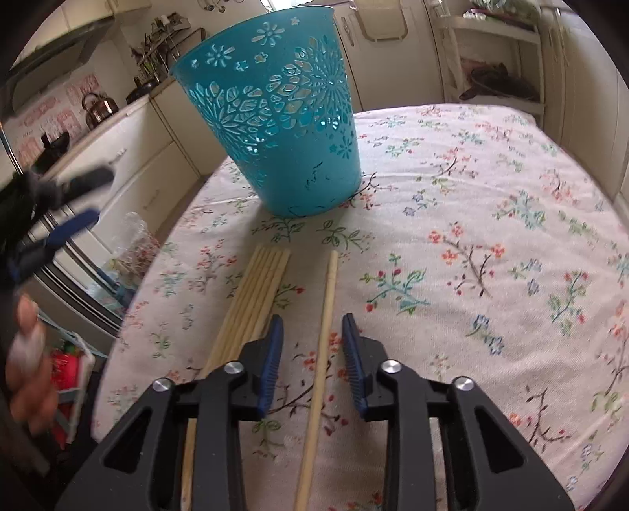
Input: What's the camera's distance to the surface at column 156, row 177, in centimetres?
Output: 111.7 centimetres.
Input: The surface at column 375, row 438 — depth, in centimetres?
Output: 8.7 centimetres.
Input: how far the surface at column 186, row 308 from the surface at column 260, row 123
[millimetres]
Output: 153 millimetres.
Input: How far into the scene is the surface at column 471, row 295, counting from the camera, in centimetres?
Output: 11.5 centimetres.
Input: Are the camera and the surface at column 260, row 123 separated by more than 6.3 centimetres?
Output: Yes.
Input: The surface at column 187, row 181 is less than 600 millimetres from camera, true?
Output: No.
